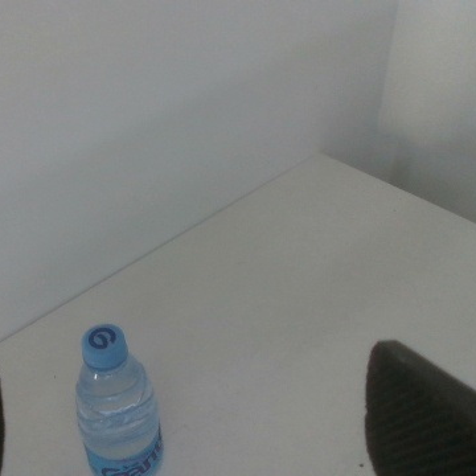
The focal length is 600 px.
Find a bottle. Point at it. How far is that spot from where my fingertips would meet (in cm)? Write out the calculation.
Where the fingertips would meet: at (183, 394), depth ~ 11.9 cm
Bottle: at (118, 417), depth ~ 43.1 cm
Forward = object depth - fingertip depth = 43.1 - 11.9 = 31.2 cm
Right of the fingertips ~ -3.7 cm
Down from the fingertips ~ 9.7 cm
Total distance = sqrt(forward**2 + right**2 + down**2) = sqrt(31.2**2 + (-3.7)**2 + 9.7**2) = 32.9 cm
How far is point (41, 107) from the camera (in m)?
0.550
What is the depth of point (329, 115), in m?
0.857
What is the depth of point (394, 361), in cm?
10.5
